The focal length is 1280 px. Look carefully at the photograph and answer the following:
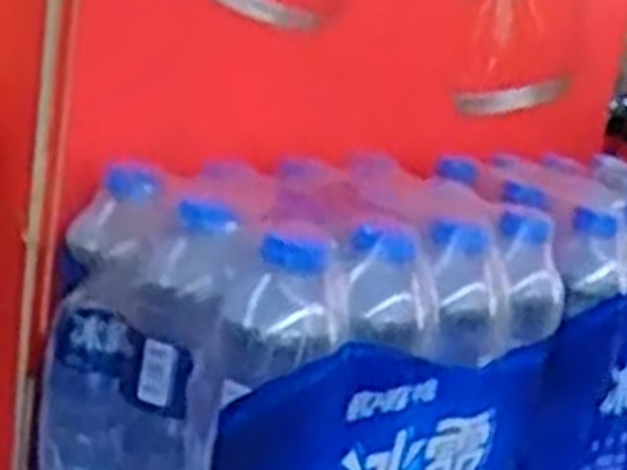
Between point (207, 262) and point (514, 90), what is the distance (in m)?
0.378

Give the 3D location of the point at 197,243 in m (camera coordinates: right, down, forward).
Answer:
(-0.057, 0.005, 0.647)

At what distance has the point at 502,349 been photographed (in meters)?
0.728

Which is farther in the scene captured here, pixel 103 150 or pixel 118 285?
pixel 103 150

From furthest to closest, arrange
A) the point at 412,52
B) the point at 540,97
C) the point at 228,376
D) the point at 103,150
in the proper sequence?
the point at 540,97, the point at 412,52, the point at 103,150, the point at 228,376

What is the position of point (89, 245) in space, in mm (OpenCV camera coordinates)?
(-120, 6, 709)

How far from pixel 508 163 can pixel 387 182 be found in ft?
0.462

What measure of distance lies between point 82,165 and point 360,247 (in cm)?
17.8

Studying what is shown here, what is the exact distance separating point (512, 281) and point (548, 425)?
0.368ft

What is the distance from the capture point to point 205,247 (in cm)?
65.1

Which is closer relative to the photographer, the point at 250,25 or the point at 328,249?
the point at 328,249

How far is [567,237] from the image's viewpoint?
0.794 meters

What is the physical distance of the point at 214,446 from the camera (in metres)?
0.630

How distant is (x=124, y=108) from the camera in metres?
0.758

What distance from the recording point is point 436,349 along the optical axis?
68.8cm

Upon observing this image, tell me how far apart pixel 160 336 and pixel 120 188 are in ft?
0.270

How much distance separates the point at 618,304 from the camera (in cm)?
79.8

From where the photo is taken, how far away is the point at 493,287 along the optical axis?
2.353 feet

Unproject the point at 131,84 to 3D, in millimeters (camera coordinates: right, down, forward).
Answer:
(-102, -85, 748)

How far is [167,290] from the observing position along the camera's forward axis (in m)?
0.659

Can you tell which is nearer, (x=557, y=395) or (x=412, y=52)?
(x=557, y=395)

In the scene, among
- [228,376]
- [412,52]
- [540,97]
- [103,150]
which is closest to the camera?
[228,376]

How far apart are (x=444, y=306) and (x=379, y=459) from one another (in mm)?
92
